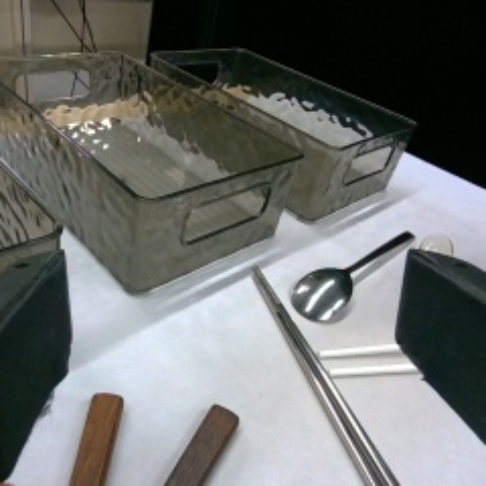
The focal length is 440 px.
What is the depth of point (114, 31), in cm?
125.3
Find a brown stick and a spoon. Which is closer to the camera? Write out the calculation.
Brown stick: at (106, 403), depth ≈ 21.7 cm
Spoon: at (320, 296), depth ≈ 31.4 cm
Depths: 21.7 < 31.4
Closer: brown stick
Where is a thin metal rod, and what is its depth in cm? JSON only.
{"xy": [320, 383], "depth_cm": 26.0}
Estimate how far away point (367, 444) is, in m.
0.233
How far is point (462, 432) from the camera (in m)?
0.250
